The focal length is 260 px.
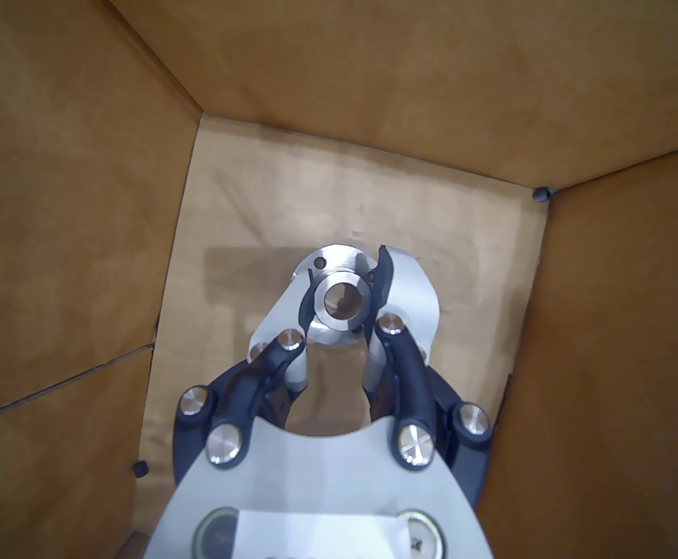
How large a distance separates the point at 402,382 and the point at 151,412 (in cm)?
16.6

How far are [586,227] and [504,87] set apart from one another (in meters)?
0.089

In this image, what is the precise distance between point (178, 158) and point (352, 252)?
109 mm

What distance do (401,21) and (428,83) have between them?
0.026 metres

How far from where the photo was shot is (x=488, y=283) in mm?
144

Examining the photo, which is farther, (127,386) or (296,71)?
(127,386)

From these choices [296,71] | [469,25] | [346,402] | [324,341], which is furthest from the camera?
[346,402]

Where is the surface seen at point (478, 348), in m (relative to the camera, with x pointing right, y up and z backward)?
(0.092, -0.045, -0.146)

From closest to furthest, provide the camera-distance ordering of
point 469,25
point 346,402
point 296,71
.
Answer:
point 469,25
point 296,71
point 346,402

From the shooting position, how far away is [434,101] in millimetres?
96

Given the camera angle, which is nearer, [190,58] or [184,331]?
[190,58]

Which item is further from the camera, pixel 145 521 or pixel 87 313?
pixel 145 521

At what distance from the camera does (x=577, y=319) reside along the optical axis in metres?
0.113

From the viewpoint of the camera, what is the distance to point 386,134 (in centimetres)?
12.7

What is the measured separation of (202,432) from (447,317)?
0.434 ft

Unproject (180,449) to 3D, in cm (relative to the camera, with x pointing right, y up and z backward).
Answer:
(-3.6, -4.5, -6.3)

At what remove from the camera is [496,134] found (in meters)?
0.105

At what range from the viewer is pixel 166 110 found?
0.398 feet

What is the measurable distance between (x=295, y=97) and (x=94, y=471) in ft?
0.695

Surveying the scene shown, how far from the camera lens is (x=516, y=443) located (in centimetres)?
13.1

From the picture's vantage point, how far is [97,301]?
4.34 inches

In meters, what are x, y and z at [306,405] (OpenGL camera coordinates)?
(-0.011, -0.080, -0.153)

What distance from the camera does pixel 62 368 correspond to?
0.324 ft
